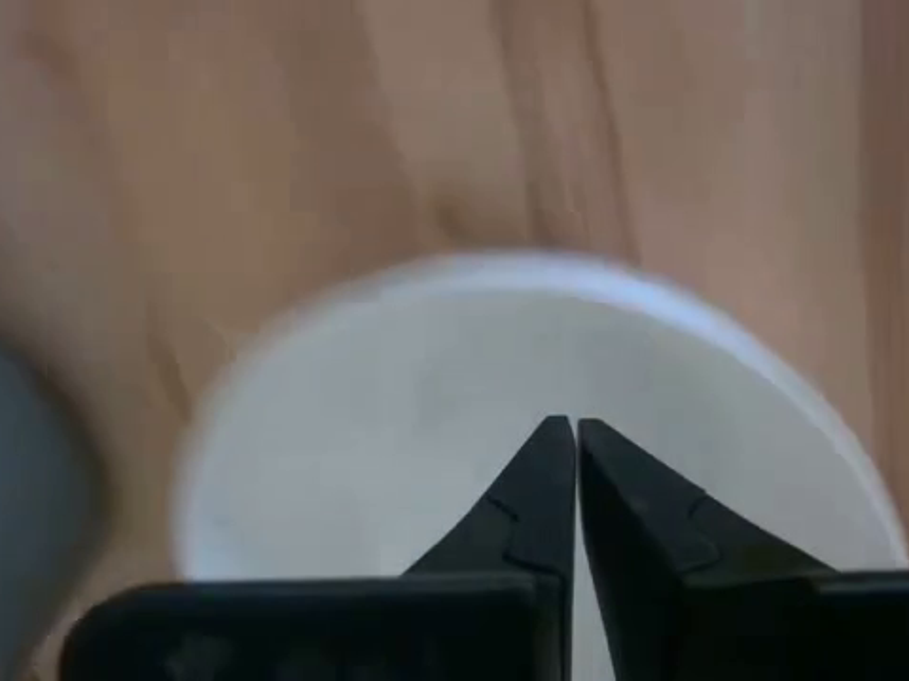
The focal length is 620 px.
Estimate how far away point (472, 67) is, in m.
0.158
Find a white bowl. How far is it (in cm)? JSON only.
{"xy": [383, 400], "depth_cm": 19.2}
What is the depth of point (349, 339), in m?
0.185
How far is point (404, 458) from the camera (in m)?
0.199
